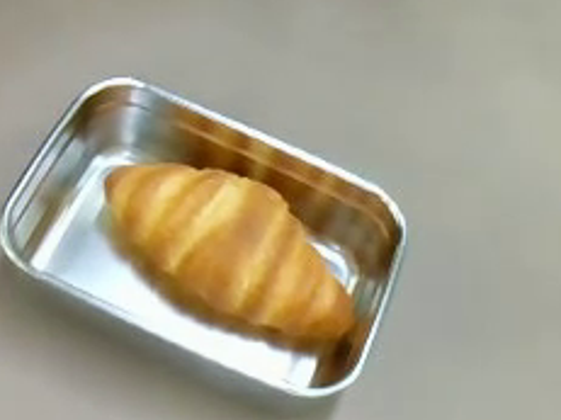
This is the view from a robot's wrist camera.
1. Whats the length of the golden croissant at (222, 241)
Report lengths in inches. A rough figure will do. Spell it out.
five inches
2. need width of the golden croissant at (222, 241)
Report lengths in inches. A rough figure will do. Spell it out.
three inches
